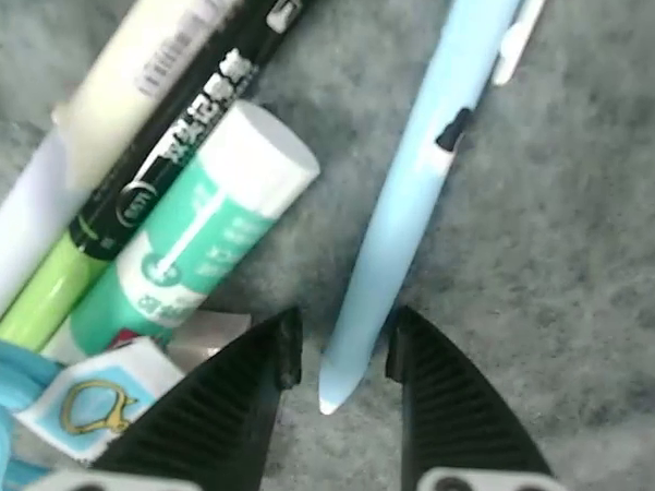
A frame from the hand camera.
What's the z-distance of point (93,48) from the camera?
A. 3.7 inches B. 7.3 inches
A.
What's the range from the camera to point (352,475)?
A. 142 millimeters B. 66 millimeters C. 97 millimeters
A.
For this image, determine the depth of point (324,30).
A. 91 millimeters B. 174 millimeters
A.
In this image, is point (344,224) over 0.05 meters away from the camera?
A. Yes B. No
A.
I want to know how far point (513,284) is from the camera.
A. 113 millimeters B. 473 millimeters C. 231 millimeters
A.
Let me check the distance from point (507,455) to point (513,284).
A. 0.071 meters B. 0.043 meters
B.
